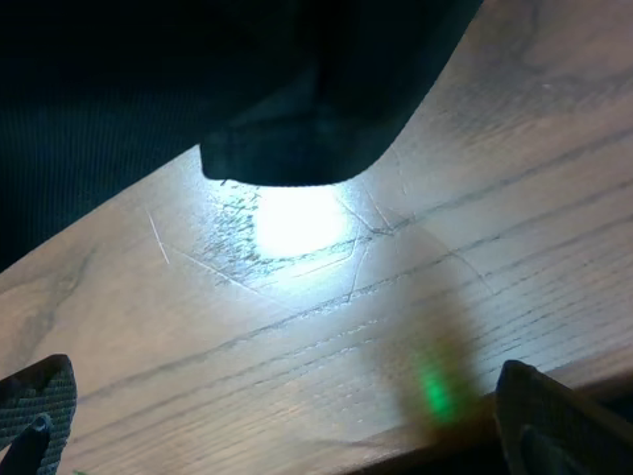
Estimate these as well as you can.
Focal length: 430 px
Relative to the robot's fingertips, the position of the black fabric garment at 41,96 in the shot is higher.
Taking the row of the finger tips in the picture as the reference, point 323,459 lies below it.
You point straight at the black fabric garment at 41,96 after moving 2.3 inches to the left and 2.3 inches up.
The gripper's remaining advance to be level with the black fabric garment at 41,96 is 1.4 inches.
